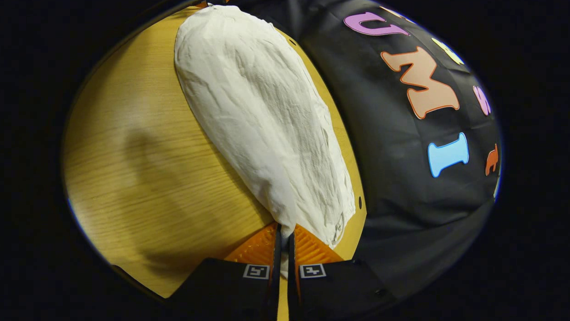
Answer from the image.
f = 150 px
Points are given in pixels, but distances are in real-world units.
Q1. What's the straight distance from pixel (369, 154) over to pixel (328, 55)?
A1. They're about 59 centimetres apart.

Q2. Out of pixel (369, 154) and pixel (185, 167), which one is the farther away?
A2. Pixel (369, 154) is the farther one.

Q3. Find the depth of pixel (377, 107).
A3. About 52 centimetres from the camera.

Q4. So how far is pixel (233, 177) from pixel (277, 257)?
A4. Somewhere around 8 centimetres.

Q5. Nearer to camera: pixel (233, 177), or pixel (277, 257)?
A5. It's pixel (277, 257).

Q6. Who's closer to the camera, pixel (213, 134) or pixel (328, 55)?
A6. Going with pixel (213, 134).

